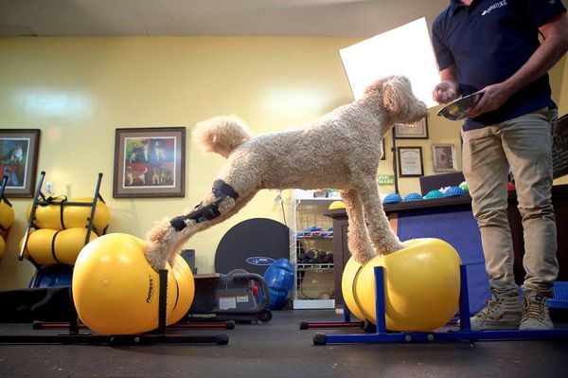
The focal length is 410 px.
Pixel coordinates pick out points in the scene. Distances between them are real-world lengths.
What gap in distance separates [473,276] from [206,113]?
112 inches

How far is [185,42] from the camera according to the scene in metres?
4.20

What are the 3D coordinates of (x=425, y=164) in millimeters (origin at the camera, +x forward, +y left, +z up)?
(4078, -1404, 244)

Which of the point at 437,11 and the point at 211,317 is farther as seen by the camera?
the point at 437,11

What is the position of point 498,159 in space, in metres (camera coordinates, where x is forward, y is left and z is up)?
(1.48, -0.77, 0.11)

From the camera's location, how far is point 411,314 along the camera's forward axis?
1.19m

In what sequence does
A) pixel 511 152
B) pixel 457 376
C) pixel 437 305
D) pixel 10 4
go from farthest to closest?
pixel 10 4 → pixel 511 152 → pixel 437 305 → pixel 457 376

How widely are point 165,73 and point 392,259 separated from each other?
355 cm

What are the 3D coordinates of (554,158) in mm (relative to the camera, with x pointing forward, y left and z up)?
(3066, -2016, 226)

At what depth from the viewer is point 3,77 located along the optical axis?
409 centimetres

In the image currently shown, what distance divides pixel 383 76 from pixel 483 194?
0.57 meters

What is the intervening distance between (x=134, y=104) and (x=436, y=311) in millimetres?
3639

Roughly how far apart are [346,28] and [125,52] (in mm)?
2251

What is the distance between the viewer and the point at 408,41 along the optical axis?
3424 mm

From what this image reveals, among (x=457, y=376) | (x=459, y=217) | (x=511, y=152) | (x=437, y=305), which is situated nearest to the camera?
(x=457, y=376)

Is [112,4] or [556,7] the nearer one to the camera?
[556,7]

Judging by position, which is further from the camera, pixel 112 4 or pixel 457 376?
pixel 112 4

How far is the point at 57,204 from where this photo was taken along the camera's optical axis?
11.1 feet

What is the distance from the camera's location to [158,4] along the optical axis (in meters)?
3.71

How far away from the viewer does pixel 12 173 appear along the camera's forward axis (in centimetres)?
388

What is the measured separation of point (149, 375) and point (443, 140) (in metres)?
3.86

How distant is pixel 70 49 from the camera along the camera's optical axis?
4145mm

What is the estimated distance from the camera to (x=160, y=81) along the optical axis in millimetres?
4113
